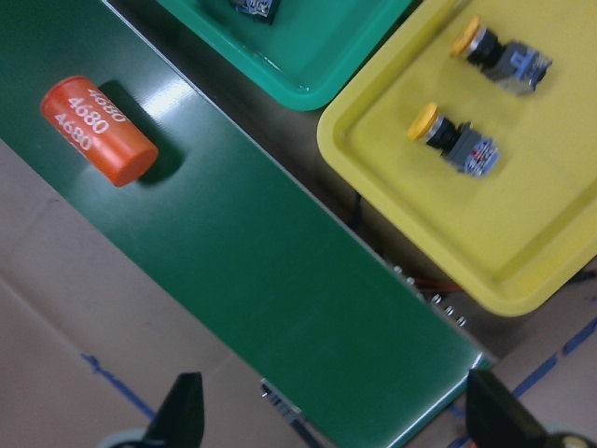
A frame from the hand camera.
Please estimate how far point x=342, y=234 lies from point x=321, y=35. Report lengths in centimetres. Reply in plain English.
Around 19.1 centimeters.
Please estimate how far point x=525, y=69 lies from point x=401, y=196. Report lengths in centimetres. Reply in plain English.
Around 14.9 centimeters.
Please estimate how far point x=84, y=66 lies from point x=90, y=414. Report lengths in centimetres. Reply in plain English.
Around 37.4 centimeters.
Point x=401, y=196 — depth (centimetres)? Reply in plain English.
It's roughly 41.7 centimeters from the lens.
Need the camera-distance difference: point x=134, y=412 minus point x=342, y=234. Report lengths in centimetres. Reply in plain English.
That's about 12.2 centimeters.
How much more distant from the viewpoint is point x=90, y=414 than point x=321, y=35 (centimetres)? Reply in plain English.
About 8.1 centimeters further away.
Tell me how far into the scene point x=84, y=66 sits, measured from the camera. Report lengths in centimetres. Reply in plain English.
Around 35.8 centimeters.
